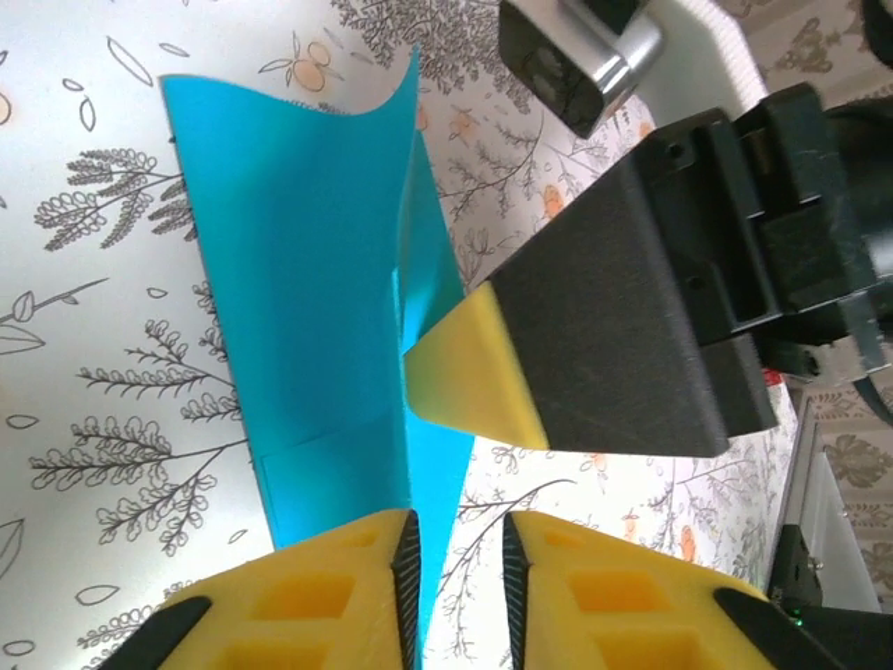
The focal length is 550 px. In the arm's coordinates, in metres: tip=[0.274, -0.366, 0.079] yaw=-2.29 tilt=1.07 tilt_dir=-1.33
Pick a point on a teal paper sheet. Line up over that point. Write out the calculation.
Teal paper sheet: at (324, 240)
Going straight down, the gripper lands at: (278, 536)
Gap right in the picture ≈ 0.003 m
Gap up in the picture ≈ 0.083 m
Picture right, in the arm's axes = (cos(yaw), sin(yaw)) = (cos(-2.29), sin(-2.29)) = (-0.659, -0.752)
Picture up, in the arm's axes = (-sin(yaw), cos(yaw)) = (0.752, -0.659)
Move = gap right × picture right + gap up × picture up = 0.003 × (-0.659, -0.752) + 0.083 × (0.752, -0.659) = (0.060, -0.057) m
New position = tip + move = (0.274, -0.366) + (0.060, -0.057) = (0.334, -0.423) m
Length of the move = √(0.060² + (-0.057)²) = 0.083 m
Lined up already (within 0.02 m)? 0.083 ≥ 0.02, so no
